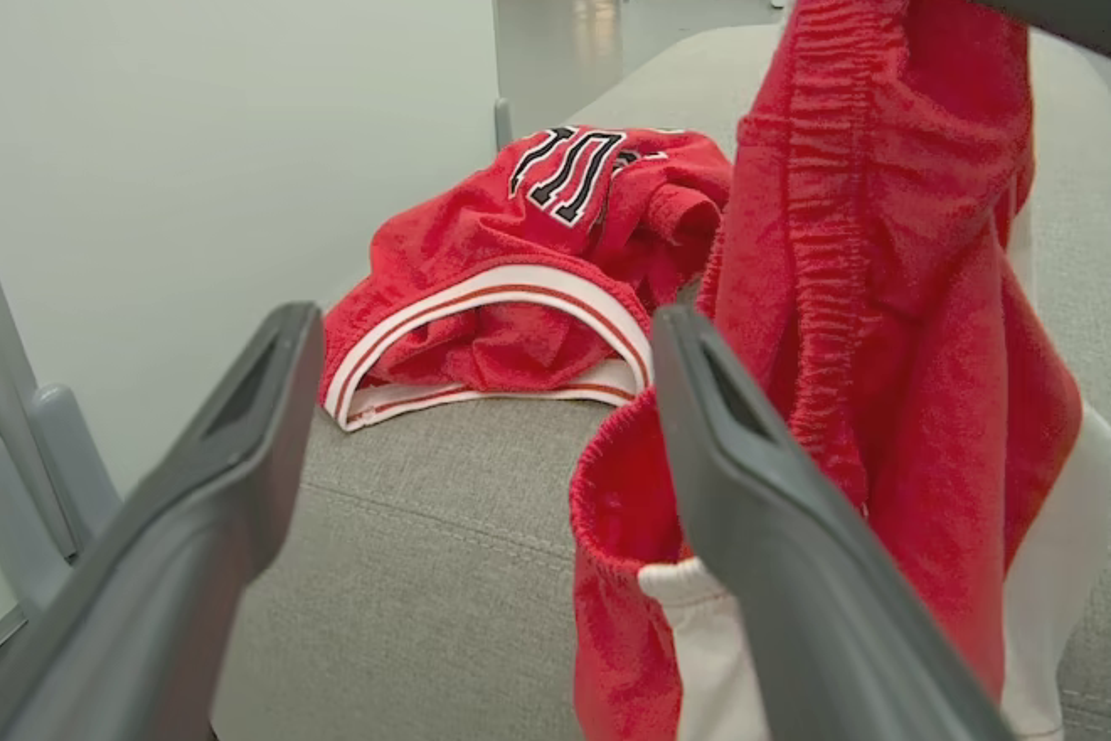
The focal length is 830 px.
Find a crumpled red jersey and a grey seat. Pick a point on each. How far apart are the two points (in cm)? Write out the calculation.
Crumpled red jersey: at (495, 297), depth ≈ 38.8 cm
Grey seat: at (463, 585), depth ≈ 35.4 cm
Gap across the image ≈ 12.4 cm
Depth gap = 38.8 - 35.4 = 3.4 cm
Straight-line distance = √(gap across the image² + depth gap²) = √(12.4² + 3.4²) = 12.9 cm
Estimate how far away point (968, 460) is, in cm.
19.5
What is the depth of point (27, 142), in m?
0.638
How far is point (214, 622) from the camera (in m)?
0.073
